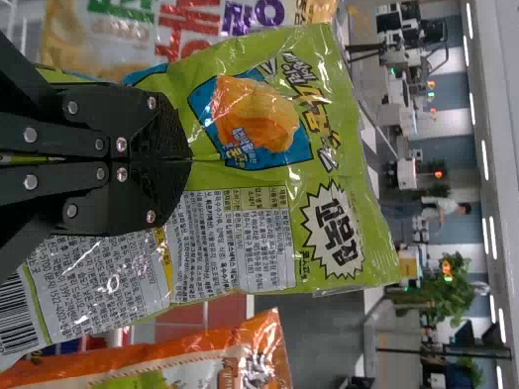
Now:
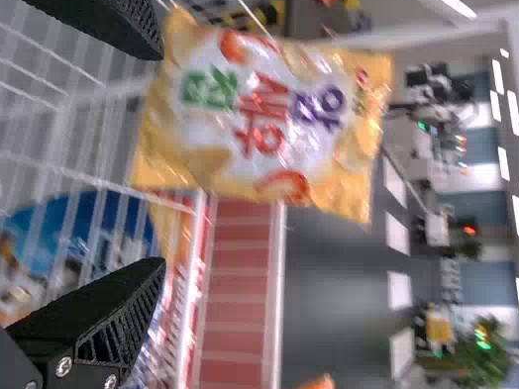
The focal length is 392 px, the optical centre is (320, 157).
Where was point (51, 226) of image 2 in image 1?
out of view
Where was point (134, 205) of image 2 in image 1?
hidden
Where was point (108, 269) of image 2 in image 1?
hidden
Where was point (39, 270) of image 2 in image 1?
out of view
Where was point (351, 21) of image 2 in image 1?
out of view
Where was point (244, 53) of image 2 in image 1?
out of view
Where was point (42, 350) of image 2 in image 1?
on the gripper
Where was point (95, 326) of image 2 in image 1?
on the gripper
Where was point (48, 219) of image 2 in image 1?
out of view
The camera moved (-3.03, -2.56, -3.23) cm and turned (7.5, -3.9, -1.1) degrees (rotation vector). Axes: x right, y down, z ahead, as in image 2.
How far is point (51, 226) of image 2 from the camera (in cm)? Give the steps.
Same point in image 1: out of view, so can't triangulate
Estimated depth ≈ 37.8 cm
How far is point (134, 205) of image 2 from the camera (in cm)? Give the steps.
Same point in image 1: hidden, so can't triangulate
Estimated depth ≈ 40.4 cm
